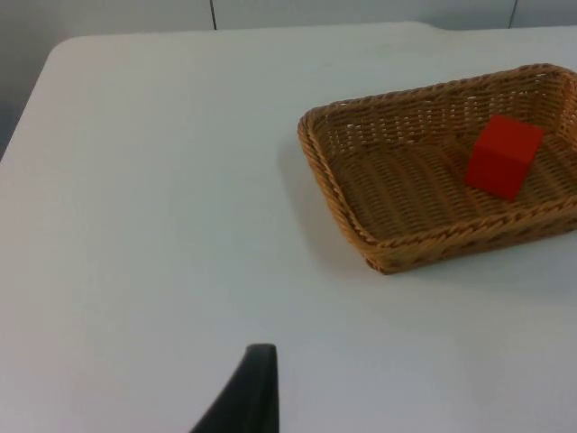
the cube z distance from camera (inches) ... 19.1
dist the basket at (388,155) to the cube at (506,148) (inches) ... 4.7
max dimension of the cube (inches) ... 2.7
